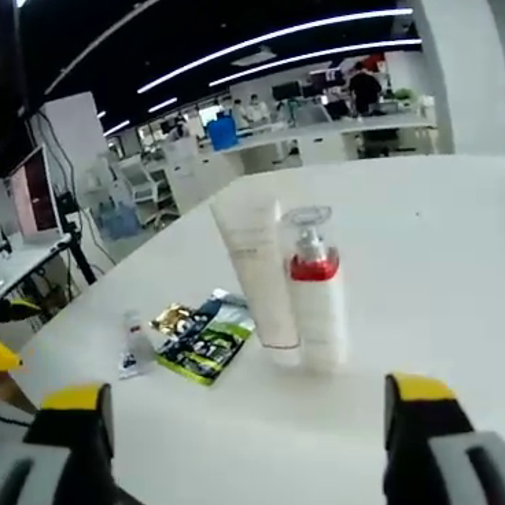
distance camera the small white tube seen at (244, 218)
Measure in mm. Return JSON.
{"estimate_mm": 227}

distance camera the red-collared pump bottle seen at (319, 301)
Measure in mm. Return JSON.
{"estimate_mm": 225}

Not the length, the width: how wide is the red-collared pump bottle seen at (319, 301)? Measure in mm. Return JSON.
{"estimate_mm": 45}

